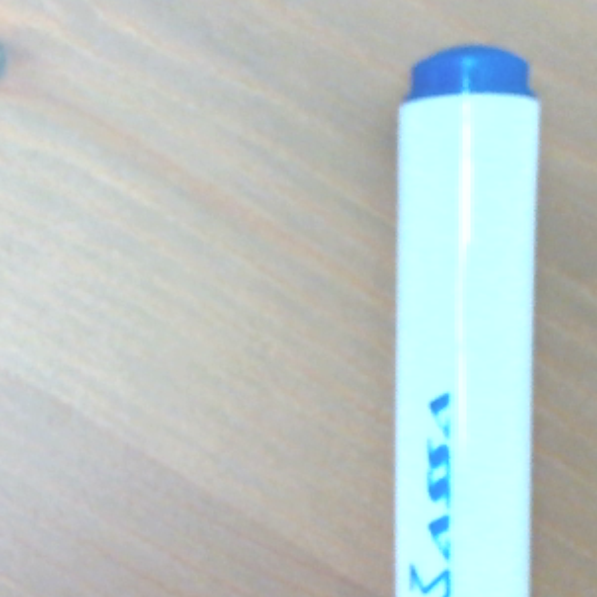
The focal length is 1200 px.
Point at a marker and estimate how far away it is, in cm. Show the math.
Position in the image: (467, 329)
Edges: (396, 426), (531, 427)
Size in the image = √((531 - 396)² + (427 - 426)²) = 135 px
True size ≈ 1.5 cm
Depth = focal length · true size / size in the image = 1200 · 1.5 / 135 = 13.3 cm
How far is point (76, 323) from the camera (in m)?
0.150
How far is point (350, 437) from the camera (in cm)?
15.1
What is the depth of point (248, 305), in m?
0.150
